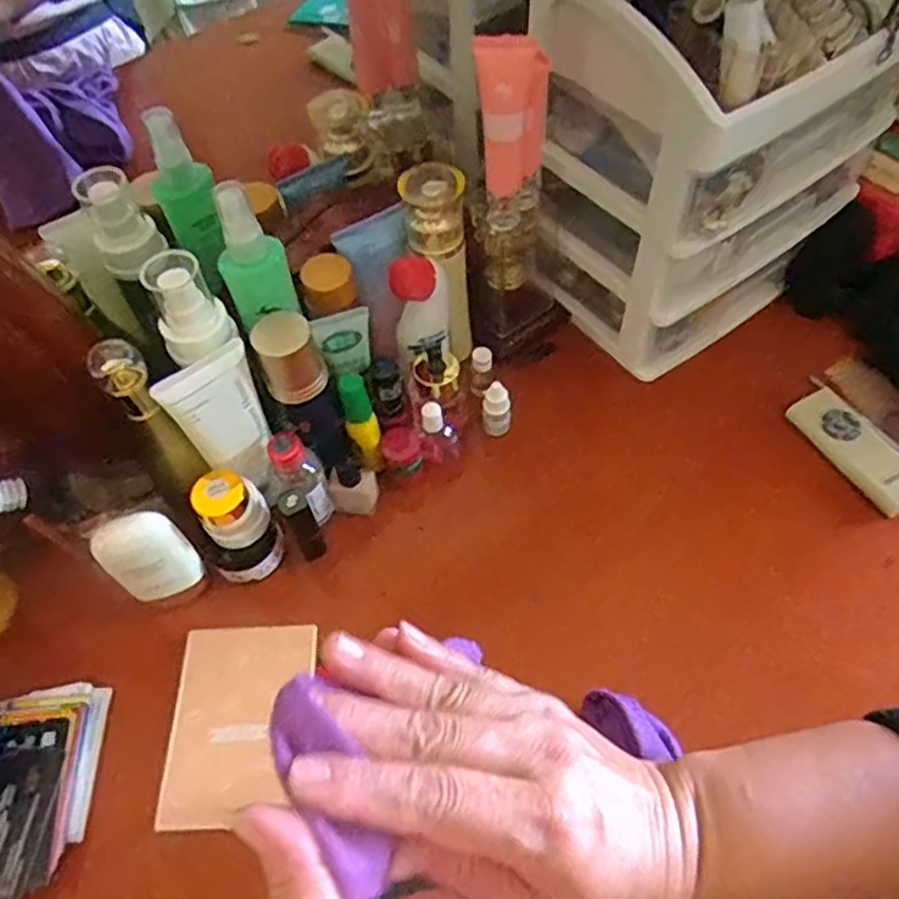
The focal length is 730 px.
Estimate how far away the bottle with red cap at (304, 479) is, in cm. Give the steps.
Endpoints: (283, 430), (321, 527)
True size ≈ 7.2 cm
Size in pixels = √((321 − 283)² + (527 − 430)²) = 104 px
Distance = focal length × true size / size in pixels = 730 × 7.2 / 104 = 50.5 cm
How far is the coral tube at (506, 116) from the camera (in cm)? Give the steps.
Endpoints: (494, 35), (511, 198)
True size ≈ 10.5 cm
Size in pixels = √((511 − 494)² + (198 − 35)²) = 164 px
Distance = focal length × true size / size in pixels = 730 × 10.5 / 164 = 46.7 cm
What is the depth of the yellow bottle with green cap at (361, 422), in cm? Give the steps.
Endpoints: (348, 372), (376, 472)
True size ≈ 7.5 cm
Size in pixels = √((376 − 348)² + (472 − 372)²) = 104 px
Distance = focal length × true size / size in pixels = 730 × 7.5 / 104 = 52.6 cm
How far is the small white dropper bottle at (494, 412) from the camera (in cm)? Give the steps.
Endpoints: (496, 380), (496, 437)
True size ≈ 4.4 cm
Size in pixels = 437 − 380 = 57 px
Distance = focal length × true size / size in pixels = 730 × 4.4 / 57 = 56.4 cm
